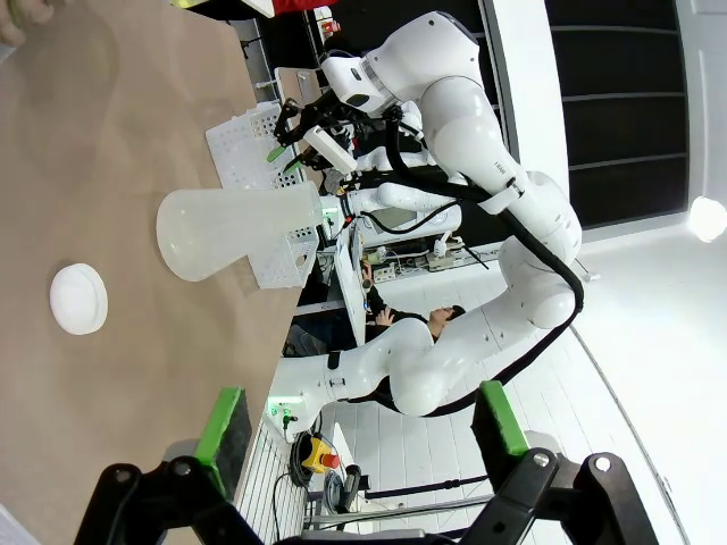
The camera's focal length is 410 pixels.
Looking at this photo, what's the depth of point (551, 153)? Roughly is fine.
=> 411 cm.
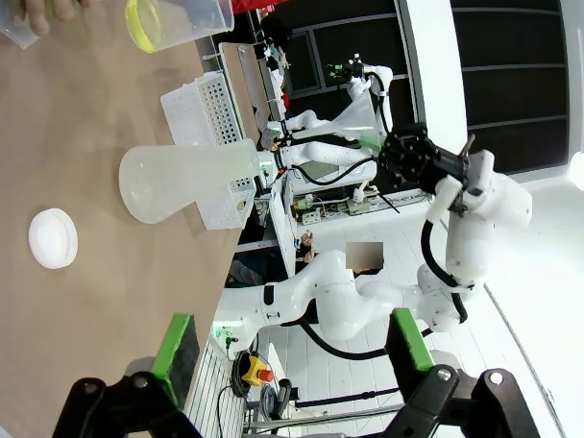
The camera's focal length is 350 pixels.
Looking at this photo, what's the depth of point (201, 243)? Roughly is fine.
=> 61 cm.
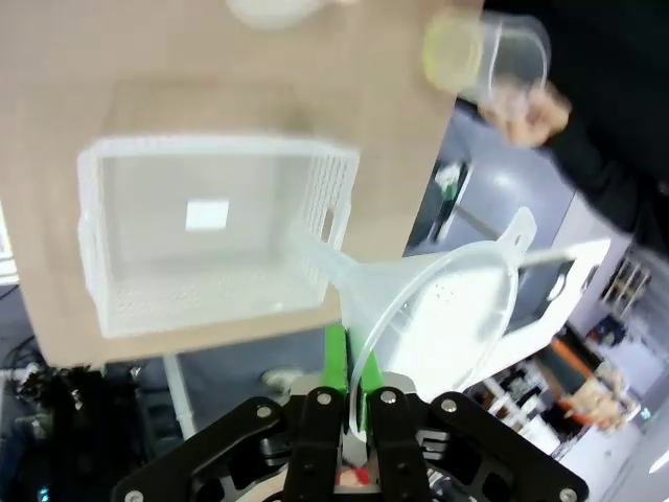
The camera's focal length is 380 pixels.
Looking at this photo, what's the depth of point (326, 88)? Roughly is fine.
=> 42 cm.
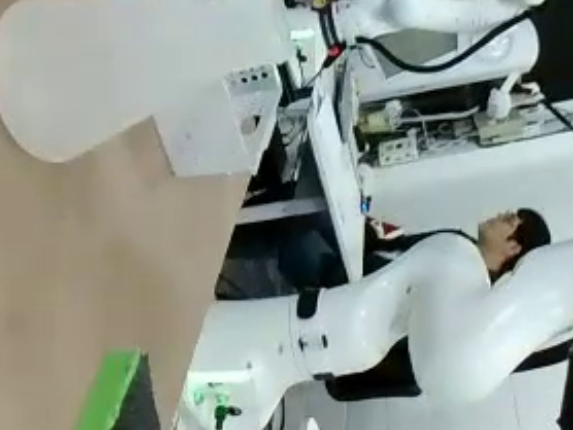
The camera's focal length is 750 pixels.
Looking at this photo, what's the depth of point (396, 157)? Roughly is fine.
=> 522 cm.
